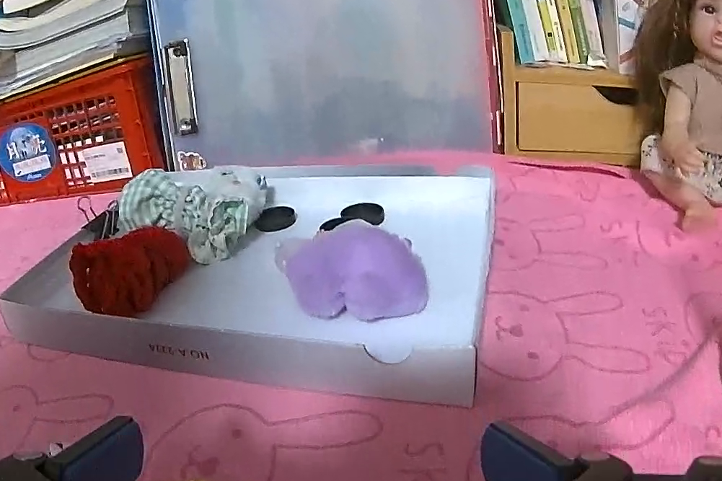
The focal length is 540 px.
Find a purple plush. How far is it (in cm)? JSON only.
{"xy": [361, 269], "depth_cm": 28.8}
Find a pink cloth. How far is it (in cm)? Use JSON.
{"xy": [605, 324], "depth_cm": 26.5}
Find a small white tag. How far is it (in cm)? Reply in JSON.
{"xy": [104, 161], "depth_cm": 56.6}
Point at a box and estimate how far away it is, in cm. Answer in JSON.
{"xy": [205, 337], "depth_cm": 26.2}
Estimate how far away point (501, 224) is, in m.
0.378
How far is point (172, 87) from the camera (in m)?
0.496
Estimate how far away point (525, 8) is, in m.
0.470
